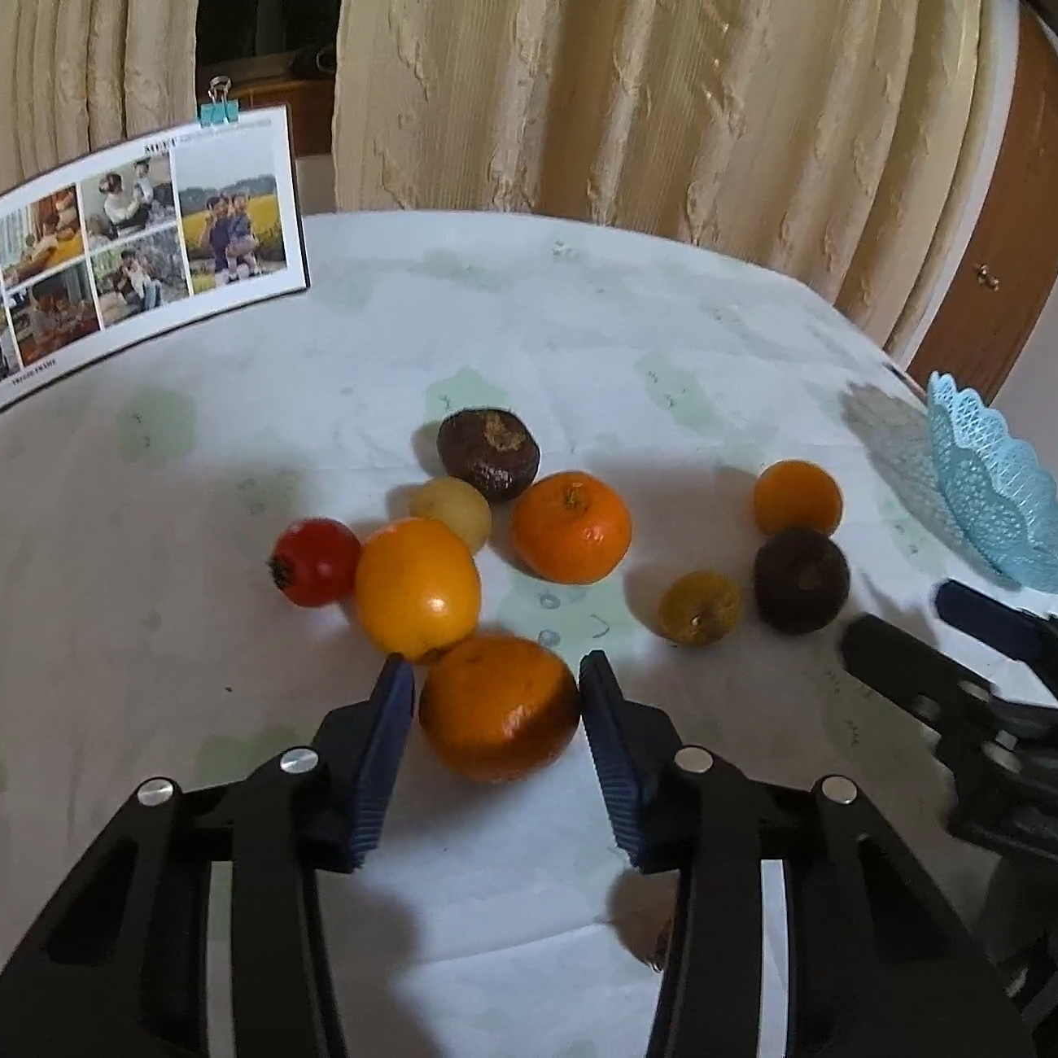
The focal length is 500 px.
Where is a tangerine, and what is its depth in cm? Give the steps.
Location: (571, 527)
Edges: (510, 528), (632, 528)
Size in pixels = 632 - 510 = 122 px
Physical size ≈ 4.0 cm
Depth = focal length * physical size / size in pixels = 500 * 4.0 / 122 = 16.4 cm
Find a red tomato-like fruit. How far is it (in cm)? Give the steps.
Location: (315, 562)
Edges: (305, 607), (322, 517)
Size in pixels = sqrt((322 - 305)^2 + (607 - 517)^2) = 92 px
Physical size ≈ 2.8 cm
Depth = focal length * physical size / size in pixels = 500 * 2.8 / 92 = 15.2 cm
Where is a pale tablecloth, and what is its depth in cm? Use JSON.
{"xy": [95, 522], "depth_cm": 16.0}
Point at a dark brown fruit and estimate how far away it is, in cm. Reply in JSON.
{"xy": [490, 454], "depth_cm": 18.0}
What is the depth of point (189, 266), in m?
0.243
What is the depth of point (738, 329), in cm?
34.8
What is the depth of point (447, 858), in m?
0.111
